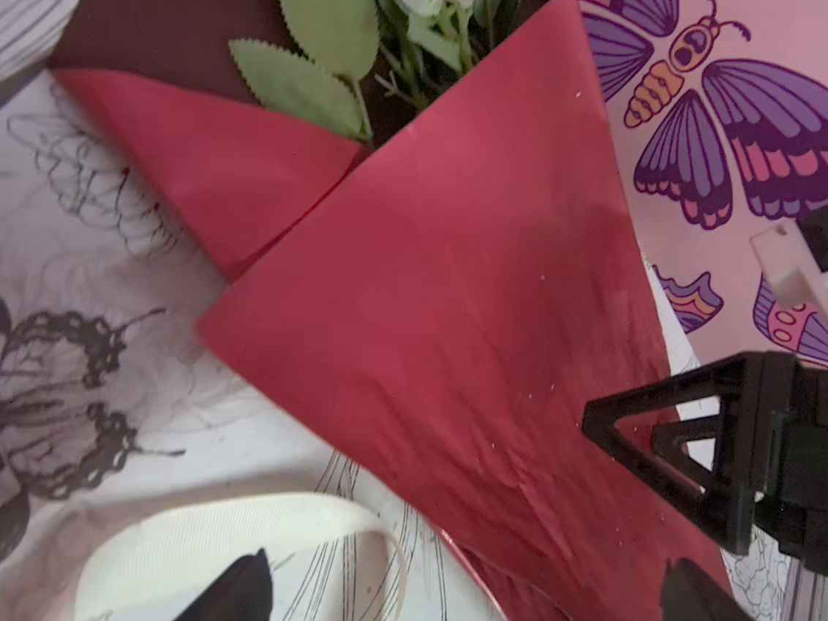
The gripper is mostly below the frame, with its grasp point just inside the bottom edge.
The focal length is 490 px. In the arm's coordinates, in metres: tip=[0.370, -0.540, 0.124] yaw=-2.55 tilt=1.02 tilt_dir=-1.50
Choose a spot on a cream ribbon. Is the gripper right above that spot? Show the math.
Cream ribbon: at (214, 537)
Going straight down, the gripper lands at: (459, 591)
Offset right in the image ≈ -0.016 m
Offset up in the image ≈ 0.006 m
Image right, in the arm's axes = (cos(yaw), sin(yaw)) = (cos(-2.55), sin(-2.55)) = (-0.830, -0.558)
Image up, in the arm's axes = (-sin(yaw), cos(yaw)) = (0.558, -0.830)
Move = offset right × image right + offset up × image up = -0.016 × (-0.830, -0.558) + 0.006 × (0.558, -0.830) = (0.017, 0.004) m
New position = tip + move = (0.370, -0.540) + (0.017, 0.004) = (0.387, -0.536) m
Length of the move = √(0.017² + 0.004²) = 0.017 m
Lined up (within 0.02 m)? 0.017 < 0.02, so yes
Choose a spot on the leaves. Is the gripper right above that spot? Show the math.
Leaves: at (329, 22)
Going straight down, the gripper lands at: (459, 591)
Offset right in the image ≈ -0.007 m
Offset up in the image ≈ 0.205 m
Image right, in the arm's axes = (cos(yaw), sin(yaw)) = (cos(-2.55), sin(-2.55)) = (-0.830, -0.558)
Image up, in the arm's axes = (-sin(yaw), cos(yaw)) = (0.558, -0.830)
Move = offset right × image right + offset up × image up = -0.007 × (-0.830, -0.558) + 0.205 × (0.558, -0.830) = (0.120, -0.166) m
New position = tip + move = (0.370, -0.540) + (0.120, -0.166) = (0.490, -0.706) m
Length of the move = √(0.120² + (-0.166)²) = 0.205 m
Lined up (within 0.02 m)? 0.205 ≥ 0.02, so no
